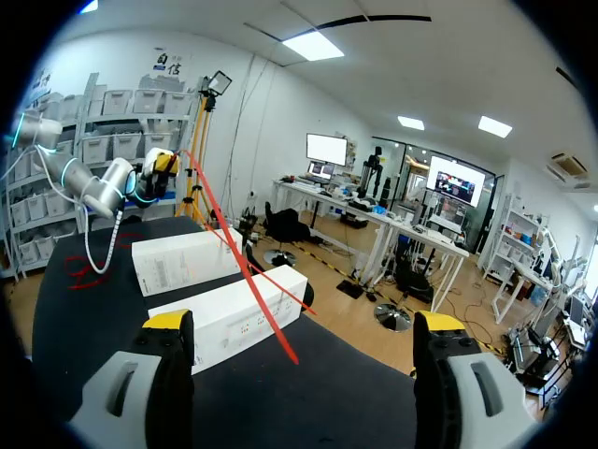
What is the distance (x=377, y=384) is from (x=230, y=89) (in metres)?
3.011

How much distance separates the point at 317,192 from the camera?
215.5 cm

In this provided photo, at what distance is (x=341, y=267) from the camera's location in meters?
2.232

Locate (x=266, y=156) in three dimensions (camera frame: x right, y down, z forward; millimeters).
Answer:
(-594, -1148, 2955)

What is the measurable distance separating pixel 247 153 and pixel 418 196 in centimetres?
258.3

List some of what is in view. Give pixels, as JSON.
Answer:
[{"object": "tape", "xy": [246, 266]}]

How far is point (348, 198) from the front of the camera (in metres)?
1.918

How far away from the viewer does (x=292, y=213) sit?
197.6 centimetres

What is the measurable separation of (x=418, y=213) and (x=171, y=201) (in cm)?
235.8

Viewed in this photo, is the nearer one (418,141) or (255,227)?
(255,227)

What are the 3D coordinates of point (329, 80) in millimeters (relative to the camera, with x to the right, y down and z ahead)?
(442, -2585, 2718)

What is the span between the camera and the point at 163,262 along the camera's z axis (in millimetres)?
337

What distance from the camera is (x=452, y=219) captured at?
158.6 centimetres

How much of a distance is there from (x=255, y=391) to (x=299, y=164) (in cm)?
364.7

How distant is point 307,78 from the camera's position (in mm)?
2756

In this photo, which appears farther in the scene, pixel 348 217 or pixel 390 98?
pixel 348 217

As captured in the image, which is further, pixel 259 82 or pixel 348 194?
pixel 259 82

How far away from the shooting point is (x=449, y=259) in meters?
3.180
